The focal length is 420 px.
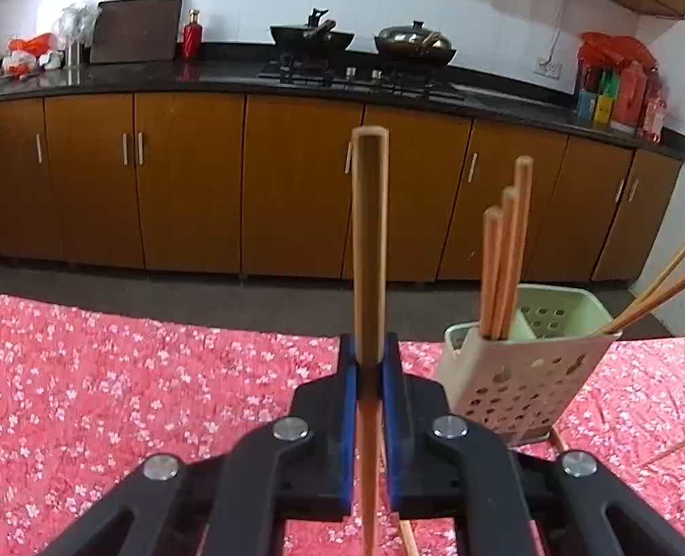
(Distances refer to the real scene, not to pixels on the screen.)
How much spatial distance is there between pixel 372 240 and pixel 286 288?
1.549 m

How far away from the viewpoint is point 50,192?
1.281 metres

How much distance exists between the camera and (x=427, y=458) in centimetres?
7.6

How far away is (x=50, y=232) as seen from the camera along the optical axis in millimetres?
1372

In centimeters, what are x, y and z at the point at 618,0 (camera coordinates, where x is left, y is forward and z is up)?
(-142.9, 146.9, 142.9)

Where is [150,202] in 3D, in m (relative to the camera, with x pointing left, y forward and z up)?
(0.681, 1.357, 0.253)

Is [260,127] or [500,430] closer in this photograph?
[500,430]

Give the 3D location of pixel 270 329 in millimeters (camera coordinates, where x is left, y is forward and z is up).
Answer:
(244, 1409, -178)

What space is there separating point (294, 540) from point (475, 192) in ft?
4.604

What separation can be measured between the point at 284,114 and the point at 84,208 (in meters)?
0.830

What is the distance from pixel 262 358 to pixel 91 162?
1247mm

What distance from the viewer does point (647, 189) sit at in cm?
151.4

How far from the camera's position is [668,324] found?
158.5 cm

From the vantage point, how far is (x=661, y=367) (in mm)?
457

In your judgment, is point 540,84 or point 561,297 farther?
point 540,84

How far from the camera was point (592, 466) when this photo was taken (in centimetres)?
6.3

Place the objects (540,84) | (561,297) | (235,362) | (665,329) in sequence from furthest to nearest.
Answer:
1. (540,84)
2. (665,329)
3. (235,362)
4. (561,297)

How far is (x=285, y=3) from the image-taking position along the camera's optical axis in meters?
1.505

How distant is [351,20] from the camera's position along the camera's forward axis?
1.570 m

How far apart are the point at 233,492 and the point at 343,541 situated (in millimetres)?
255

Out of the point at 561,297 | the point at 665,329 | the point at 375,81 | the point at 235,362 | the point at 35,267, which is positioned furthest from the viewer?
the point at 665,329

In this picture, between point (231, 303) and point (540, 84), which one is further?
point (540, 84)

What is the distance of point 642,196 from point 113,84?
2.188 metres
